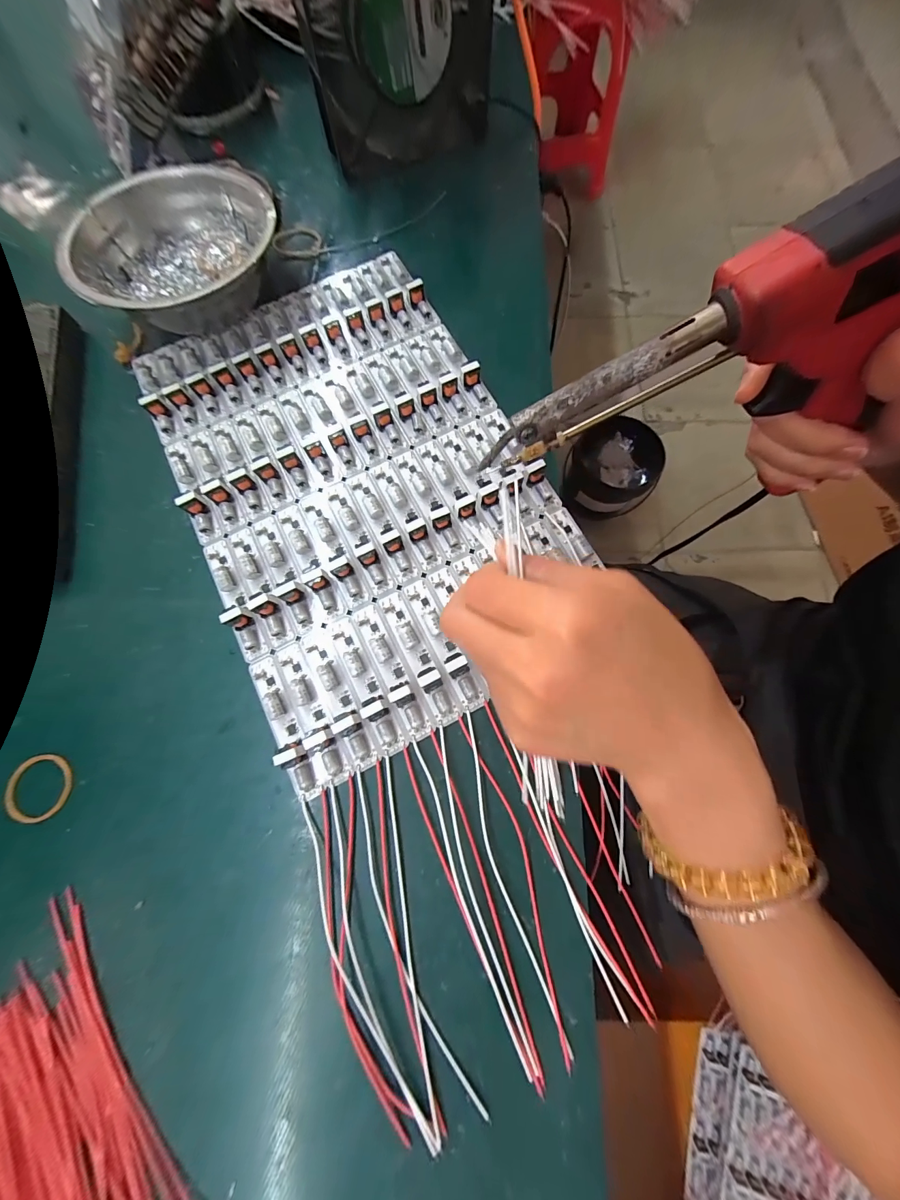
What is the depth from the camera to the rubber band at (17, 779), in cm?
18.8
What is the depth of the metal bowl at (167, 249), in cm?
25.0
